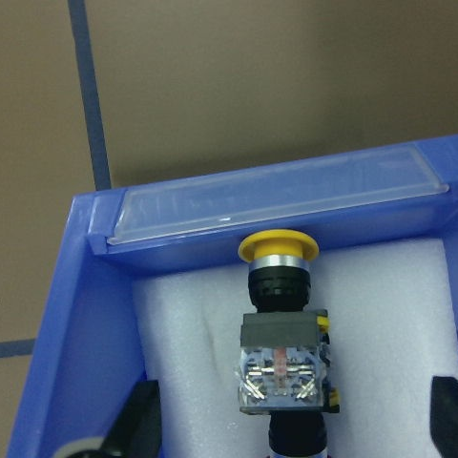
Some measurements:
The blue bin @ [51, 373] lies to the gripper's left.
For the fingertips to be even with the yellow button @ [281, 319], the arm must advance 3.6 cm.
